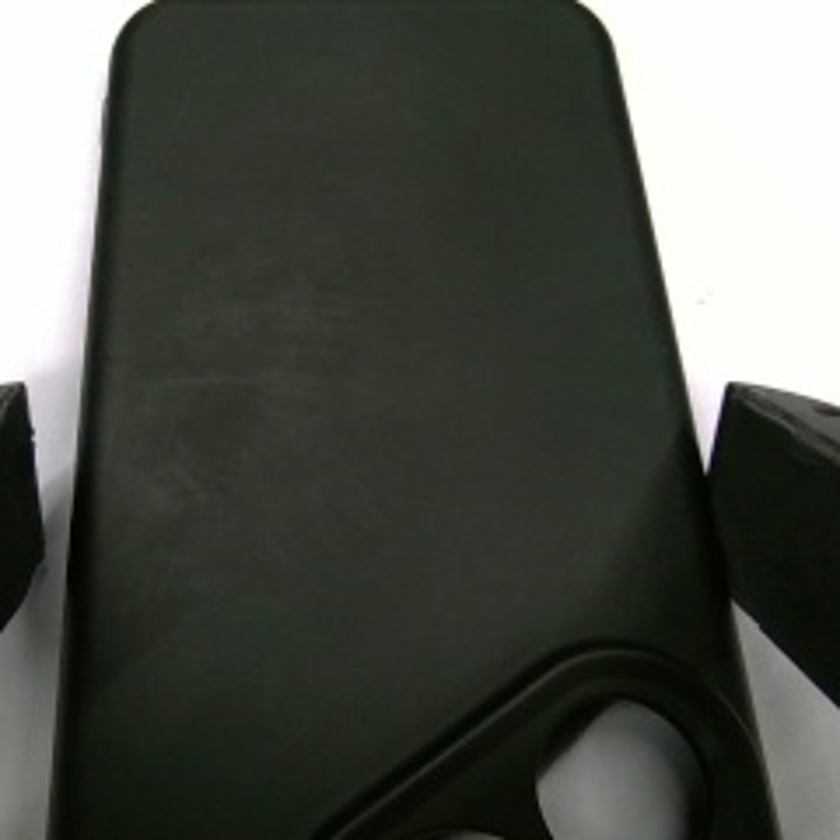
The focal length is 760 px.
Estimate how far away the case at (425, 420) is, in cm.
9.0
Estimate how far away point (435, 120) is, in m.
0.10
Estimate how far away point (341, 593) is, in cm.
8.2
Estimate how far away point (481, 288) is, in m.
0.10
